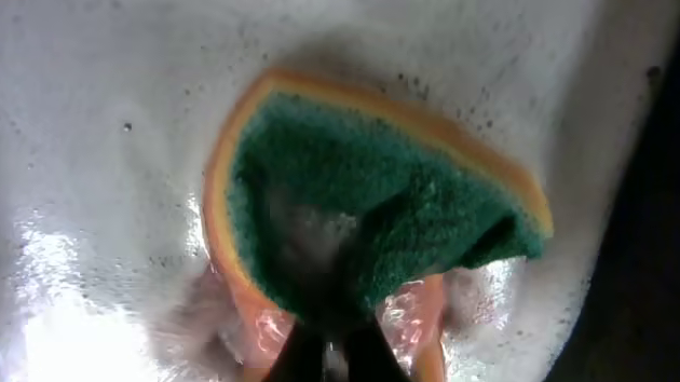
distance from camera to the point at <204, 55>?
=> 73 mm
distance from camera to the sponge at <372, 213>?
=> 83 mm
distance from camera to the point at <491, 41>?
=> 74 mm
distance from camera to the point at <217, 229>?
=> 85 mm
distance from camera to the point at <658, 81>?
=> 77 mm
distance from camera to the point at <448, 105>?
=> 78 mm
